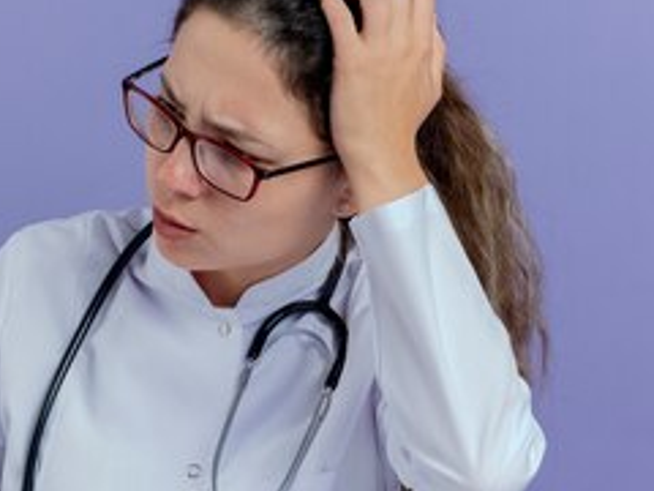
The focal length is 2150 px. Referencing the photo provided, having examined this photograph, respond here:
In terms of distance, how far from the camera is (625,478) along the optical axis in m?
2.44

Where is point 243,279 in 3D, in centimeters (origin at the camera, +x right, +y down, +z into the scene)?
(-7, 3, 184)

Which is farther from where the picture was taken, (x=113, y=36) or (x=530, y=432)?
(x=113, y=36)

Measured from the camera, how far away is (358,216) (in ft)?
5.33

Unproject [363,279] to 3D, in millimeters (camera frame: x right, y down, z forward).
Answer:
(31, 29, 1852)

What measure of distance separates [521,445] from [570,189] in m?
0.79

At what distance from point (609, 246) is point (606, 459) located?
0.78ft

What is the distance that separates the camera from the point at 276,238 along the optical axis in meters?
1.72

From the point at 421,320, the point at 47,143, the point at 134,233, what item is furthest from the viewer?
the point at 47,143

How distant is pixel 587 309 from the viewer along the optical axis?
2427 millimetres

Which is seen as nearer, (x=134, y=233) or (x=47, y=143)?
(x=134, y=233)

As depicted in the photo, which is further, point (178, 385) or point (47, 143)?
point (47, 143)

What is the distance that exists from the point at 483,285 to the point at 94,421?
1.15ft

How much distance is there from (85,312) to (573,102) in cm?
78

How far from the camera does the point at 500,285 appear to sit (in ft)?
6.13

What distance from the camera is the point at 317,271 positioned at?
6.02 feet

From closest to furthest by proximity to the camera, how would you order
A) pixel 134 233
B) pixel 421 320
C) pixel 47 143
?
pixel 421 320 < pixel 134 233 < pixel 47 143

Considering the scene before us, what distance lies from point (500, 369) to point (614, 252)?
2.61 ft

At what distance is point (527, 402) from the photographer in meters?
1.69

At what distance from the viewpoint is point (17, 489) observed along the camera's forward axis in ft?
5.81

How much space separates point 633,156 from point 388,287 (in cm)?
87

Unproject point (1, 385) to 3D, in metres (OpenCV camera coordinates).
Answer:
(-0.27, 0.12, 1.80)

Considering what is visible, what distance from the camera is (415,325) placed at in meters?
1.61
